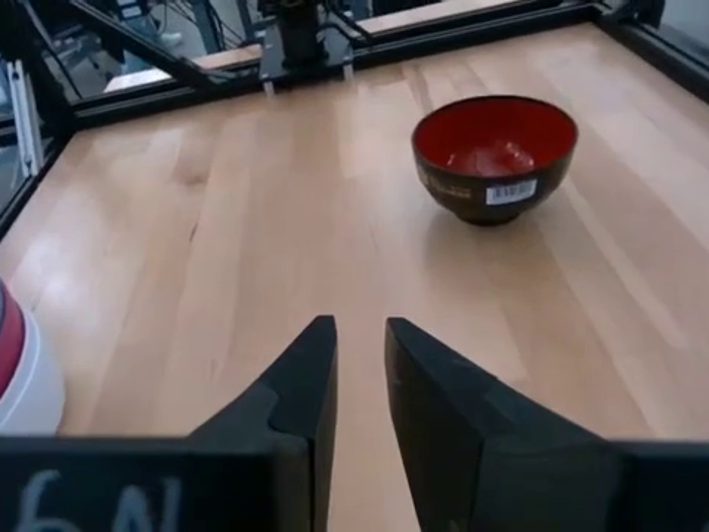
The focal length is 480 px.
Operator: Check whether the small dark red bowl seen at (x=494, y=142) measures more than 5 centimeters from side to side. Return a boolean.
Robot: True
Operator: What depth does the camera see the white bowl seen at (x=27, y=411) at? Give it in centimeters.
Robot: 26.7
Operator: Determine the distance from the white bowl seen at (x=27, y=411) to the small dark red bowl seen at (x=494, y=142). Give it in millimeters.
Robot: 384
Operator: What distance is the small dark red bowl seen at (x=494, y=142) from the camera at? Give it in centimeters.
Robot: 39.2
